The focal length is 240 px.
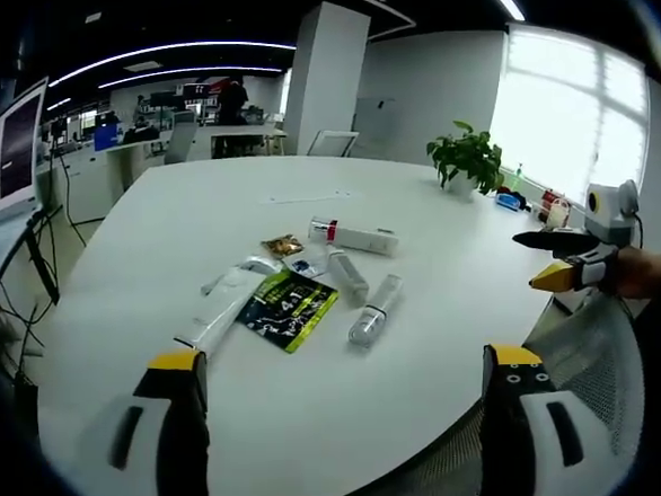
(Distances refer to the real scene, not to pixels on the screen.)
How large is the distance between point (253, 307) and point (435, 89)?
3.237m

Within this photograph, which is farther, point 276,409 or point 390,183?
point 390,183

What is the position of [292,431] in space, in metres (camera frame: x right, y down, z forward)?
(-0.037, 0.165, 0.166)

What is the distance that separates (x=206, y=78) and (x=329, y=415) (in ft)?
23.264

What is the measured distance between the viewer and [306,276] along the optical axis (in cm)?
35.5

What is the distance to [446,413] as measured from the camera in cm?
18.4

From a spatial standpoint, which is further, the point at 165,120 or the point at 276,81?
the point at 276,81

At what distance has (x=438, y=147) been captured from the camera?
98.4cm

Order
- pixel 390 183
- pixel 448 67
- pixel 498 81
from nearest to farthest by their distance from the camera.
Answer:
pixel 390 183, pixel 498 81, pixel 448 67

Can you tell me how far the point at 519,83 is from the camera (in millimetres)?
1411

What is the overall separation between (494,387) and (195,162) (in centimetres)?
114.8

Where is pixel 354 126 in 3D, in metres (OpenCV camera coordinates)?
(0.404, -2.125, 3.784)

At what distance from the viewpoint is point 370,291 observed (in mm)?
347

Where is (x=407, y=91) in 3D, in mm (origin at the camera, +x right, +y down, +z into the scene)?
(1057, -2197, 2697)

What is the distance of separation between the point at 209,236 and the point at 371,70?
4.155 metres

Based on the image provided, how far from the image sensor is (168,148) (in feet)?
5.359

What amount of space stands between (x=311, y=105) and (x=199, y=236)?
8.958 ft

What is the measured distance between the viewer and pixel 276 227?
481 mm

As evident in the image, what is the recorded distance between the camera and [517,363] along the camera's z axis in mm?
70

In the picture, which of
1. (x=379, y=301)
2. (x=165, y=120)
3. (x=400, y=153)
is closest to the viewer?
(x=379, y=301)

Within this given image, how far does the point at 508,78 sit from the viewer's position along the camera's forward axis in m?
1.496

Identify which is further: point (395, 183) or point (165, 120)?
point (165, 120)

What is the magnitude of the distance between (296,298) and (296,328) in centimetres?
5.1
